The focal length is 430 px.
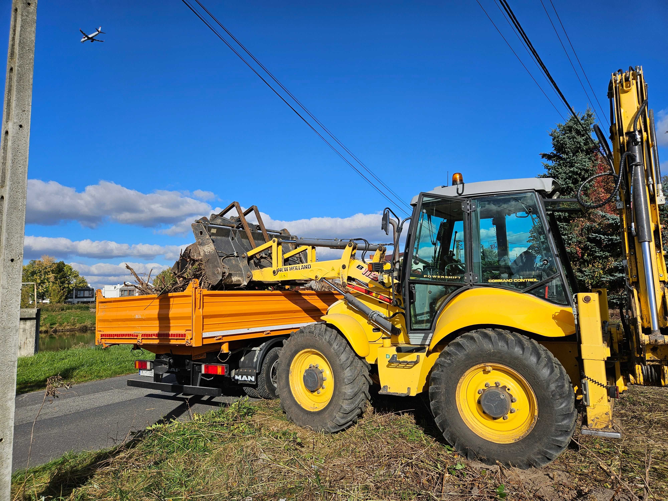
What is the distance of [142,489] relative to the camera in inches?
139

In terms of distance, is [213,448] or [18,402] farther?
[18,402]

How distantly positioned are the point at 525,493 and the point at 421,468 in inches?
34.2

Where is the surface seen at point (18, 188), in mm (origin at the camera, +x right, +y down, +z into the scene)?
(-2179, -431, 2945)

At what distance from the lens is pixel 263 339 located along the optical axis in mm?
6703

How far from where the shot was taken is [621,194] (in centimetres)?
425

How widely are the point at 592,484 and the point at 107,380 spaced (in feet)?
31.5

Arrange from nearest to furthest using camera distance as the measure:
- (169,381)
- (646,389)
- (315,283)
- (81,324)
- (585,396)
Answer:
(585,396)
(646,389)
(169,381)
(315,283)
(81,324)

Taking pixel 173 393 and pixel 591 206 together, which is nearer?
pixel 591 206

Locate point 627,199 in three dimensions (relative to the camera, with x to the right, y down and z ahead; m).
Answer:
(2.90, -0.51, 4.21)

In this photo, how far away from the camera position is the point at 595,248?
1252 cm

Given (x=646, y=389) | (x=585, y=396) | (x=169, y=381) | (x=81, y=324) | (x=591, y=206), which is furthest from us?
(x=81, y=324)

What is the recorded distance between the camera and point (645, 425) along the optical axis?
447 centimetres

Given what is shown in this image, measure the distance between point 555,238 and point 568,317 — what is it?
1058mm

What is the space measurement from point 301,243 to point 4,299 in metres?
4.75

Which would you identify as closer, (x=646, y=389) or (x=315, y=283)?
(x=646, y=389)

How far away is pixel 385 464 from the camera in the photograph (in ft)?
12.6

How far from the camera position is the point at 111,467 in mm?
3945

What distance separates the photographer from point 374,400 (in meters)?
6.05

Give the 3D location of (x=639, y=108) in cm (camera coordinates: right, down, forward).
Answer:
(293, -136, 409)

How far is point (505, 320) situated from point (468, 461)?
129 cm

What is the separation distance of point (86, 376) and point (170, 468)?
7.51 metres

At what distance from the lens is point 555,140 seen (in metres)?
14.7
